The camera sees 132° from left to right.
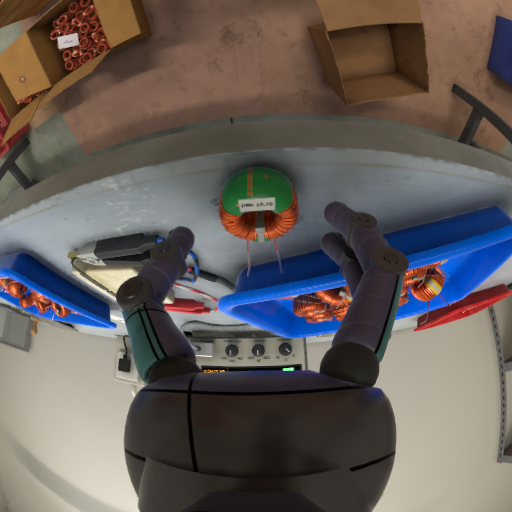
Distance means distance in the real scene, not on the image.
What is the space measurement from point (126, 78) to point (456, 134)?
4.507ft

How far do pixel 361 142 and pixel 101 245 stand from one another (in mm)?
169

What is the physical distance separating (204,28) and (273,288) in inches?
29.53

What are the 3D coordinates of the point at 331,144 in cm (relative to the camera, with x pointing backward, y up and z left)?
(-8.4, 4.8, -3.2)

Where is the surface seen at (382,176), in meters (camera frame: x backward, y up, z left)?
(-0.094, 0.040, -0.063)

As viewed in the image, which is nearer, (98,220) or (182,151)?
(182,151)

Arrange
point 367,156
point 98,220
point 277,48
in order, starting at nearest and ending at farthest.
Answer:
point 367,156 → point 98,220 → point 277,48

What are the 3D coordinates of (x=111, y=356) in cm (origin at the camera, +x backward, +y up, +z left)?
(-67.7, -38.9, 56.0)

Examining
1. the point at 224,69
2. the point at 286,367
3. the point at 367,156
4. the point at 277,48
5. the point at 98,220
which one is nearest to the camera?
the point at 367,156

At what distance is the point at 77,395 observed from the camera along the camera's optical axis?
0.586m

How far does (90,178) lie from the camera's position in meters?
0.092

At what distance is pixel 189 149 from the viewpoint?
9.0cm

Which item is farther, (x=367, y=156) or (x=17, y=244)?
(x=17, y=244)

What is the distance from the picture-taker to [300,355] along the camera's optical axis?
0.380 metres

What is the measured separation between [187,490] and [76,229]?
168mm

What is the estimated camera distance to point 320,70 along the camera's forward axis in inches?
20.66

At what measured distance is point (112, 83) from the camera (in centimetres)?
49.5

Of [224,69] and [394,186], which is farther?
[224,69]

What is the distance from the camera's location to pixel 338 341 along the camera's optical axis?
0.138 ft

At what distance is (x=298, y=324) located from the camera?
0.299 meters

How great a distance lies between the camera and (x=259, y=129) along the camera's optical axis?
93 millimetres

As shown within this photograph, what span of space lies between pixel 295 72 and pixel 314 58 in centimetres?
8.2

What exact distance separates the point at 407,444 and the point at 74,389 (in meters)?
1.294
